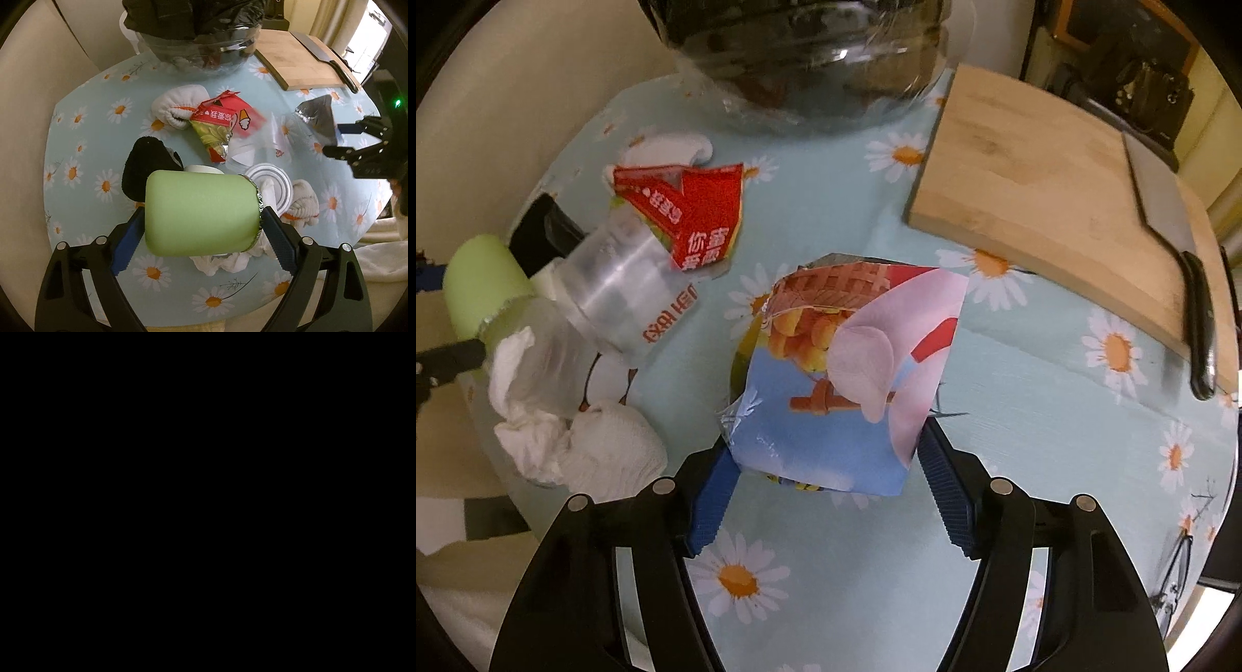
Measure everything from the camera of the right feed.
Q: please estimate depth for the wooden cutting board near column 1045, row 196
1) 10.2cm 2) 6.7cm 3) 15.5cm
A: 3
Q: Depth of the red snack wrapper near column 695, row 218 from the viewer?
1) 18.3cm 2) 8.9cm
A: 1
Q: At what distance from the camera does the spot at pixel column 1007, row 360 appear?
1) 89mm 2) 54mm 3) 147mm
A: 3
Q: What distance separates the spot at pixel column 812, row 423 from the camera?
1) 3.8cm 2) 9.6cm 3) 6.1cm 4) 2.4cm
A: 2
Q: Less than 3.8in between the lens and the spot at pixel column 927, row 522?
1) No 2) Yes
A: 1
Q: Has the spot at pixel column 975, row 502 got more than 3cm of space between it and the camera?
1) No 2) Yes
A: 2
